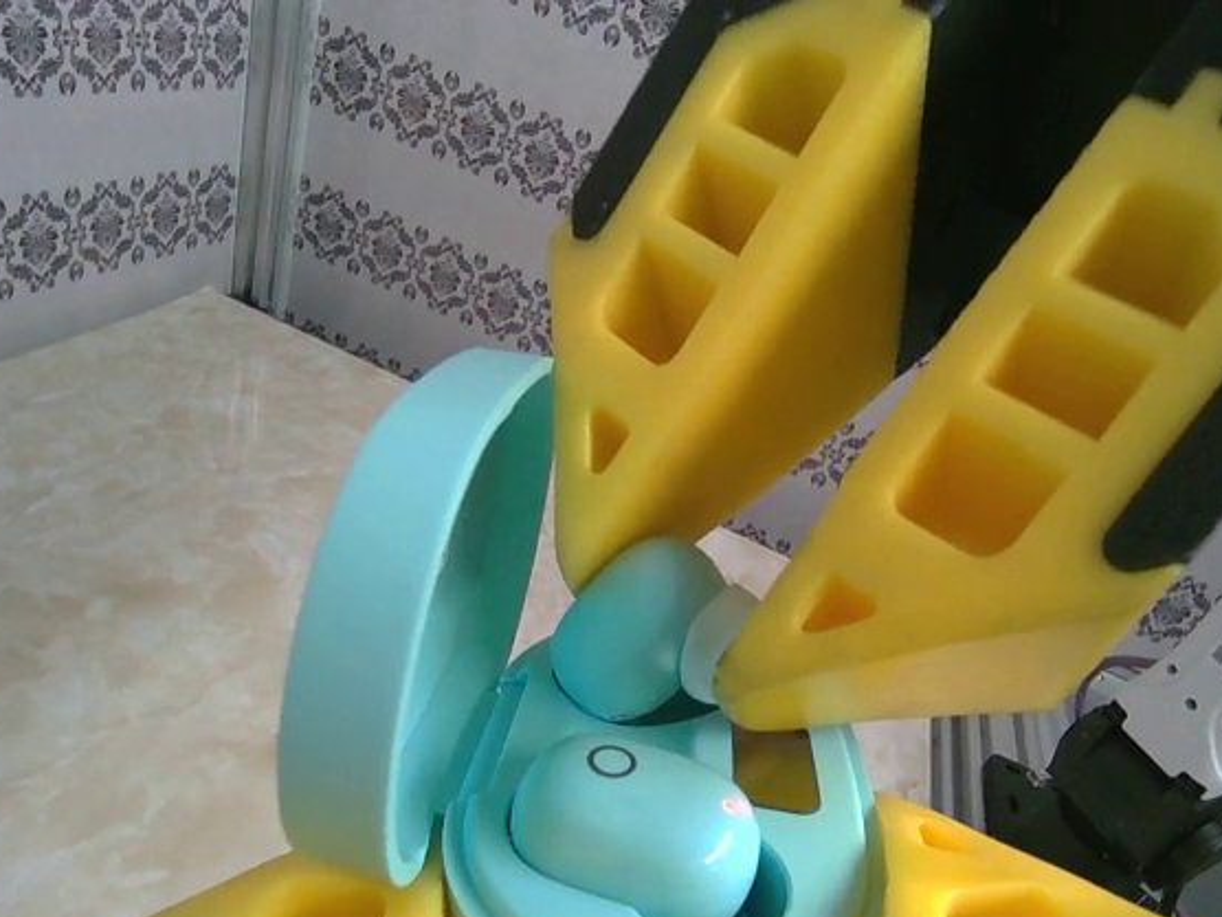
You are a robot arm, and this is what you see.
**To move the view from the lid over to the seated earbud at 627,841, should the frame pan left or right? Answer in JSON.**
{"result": "right"}

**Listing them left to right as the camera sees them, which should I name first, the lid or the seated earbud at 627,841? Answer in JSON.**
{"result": "the lid"}

